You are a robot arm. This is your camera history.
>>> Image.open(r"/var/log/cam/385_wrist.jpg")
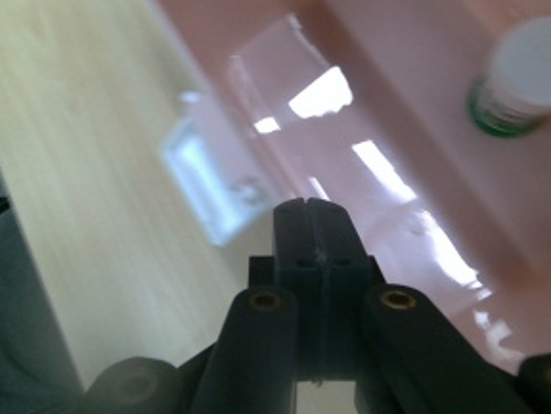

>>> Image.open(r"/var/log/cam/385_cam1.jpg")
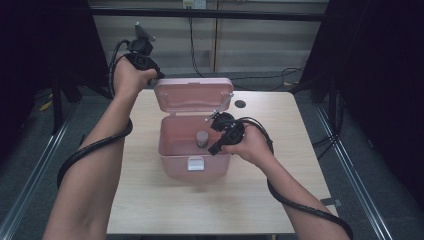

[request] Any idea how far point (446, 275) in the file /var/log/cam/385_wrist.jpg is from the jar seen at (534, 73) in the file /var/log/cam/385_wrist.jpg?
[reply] About 10.7 centimeters, straight-line.
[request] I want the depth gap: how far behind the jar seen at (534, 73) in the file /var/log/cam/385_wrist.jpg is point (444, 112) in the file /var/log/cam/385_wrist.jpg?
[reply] Estimated 5.9 centimeters.
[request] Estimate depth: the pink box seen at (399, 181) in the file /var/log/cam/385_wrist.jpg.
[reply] Roughly 23.8 centimeters.
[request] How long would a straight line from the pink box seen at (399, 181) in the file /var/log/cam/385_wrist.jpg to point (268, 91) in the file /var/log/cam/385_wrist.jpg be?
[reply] roughly 9.7 centimeters
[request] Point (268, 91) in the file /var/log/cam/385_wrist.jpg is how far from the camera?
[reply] Close to 26.0 centimeters.
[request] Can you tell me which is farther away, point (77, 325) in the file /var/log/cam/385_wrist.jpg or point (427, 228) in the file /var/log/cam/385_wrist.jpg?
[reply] Point (77, 325) in the file /var/log/cam/385_wrist.jpg is more distant.
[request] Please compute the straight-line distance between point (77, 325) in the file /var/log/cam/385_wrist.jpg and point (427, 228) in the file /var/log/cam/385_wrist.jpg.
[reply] ~22.5 centimeters
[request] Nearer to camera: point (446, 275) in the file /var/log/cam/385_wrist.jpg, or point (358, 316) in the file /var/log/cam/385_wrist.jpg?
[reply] Point (358, 316) in the file /var/log/cam/385_wrist.jpg is nearer the lens.
